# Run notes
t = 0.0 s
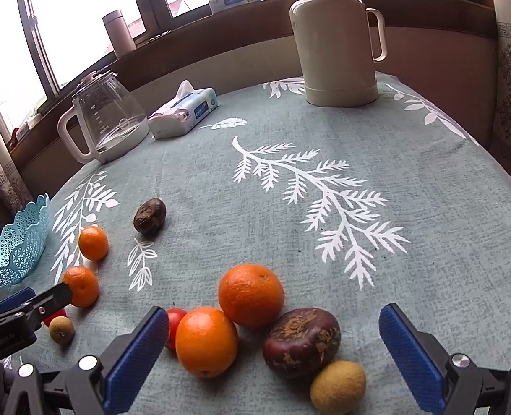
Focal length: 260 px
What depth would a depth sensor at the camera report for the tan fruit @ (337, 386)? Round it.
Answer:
approx. 9 centimetres
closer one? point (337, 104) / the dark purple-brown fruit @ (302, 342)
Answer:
the dark purple-brown fruit @ (302, 342)
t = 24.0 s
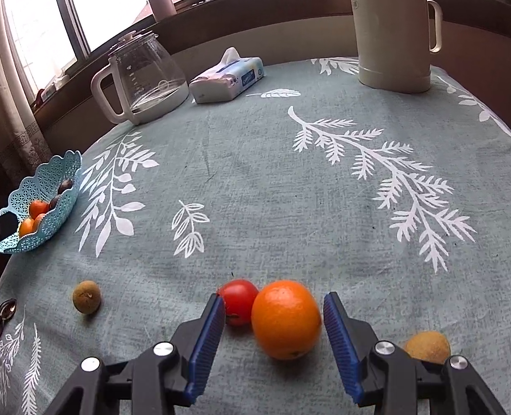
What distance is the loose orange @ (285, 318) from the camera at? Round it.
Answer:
approx. 11 centimetres
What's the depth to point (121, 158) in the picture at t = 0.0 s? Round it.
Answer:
approx. 49 centimetres
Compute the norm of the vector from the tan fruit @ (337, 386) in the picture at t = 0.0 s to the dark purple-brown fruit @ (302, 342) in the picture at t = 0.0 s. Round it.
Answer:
approx. 3 centimetres
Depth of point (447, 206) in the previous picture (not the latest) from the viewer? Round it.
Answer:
approx. 17 centimetres
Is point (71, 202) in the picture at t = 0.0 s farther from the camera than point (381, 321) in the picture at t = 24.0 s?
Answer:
yes
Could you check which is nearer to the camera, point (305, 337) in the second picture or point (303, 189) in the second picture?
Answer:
point (305, 337) in the second picture
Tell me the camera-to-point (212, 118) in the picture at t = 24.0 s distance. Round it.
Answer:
approx. 37 centimetres
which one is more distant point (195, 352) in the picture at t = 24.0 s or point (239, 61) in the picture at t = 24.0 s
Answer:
point (239, 61) in the picture at t = 24.0 s
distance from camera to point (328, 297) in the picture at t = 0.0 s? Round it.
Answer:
approx. 15 centimetres
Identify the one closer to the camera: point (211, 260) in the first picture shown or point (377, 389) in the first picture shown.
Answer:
point (377, 389) in the first picture shown
